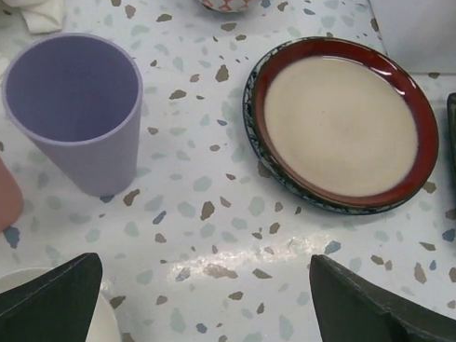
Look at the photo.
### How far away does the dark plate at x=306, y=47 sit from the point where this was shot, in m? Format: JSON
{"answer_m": 0.400}

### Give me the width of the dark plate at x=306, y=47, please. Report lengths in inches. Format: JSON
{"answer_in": 8.2}

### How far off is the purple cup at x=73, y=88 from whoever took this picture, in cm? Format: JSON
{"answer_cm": 27.4}

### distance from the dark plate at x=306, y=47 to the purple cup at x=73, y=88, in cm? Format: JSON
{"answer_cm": 25.6}

